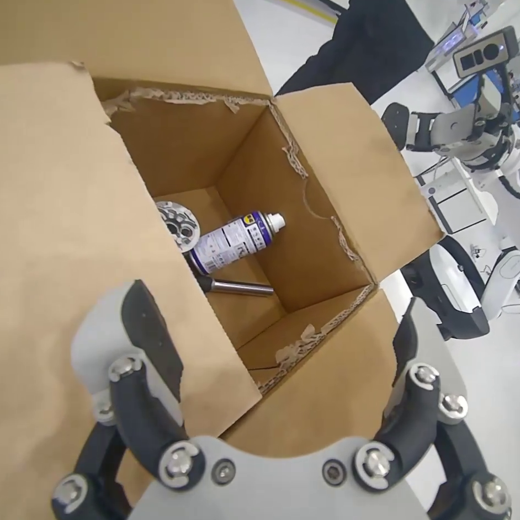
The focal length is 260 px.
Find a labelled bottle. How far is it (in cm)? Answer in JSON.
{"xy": [247, 234], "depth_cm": 29.7}
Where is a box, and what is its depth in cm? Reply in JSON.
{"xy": [43, 176], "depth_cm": 12.7}
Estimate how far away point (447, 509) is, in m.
0.066
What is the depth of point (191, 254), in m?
0.294
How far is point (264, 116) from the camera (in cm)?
28.1
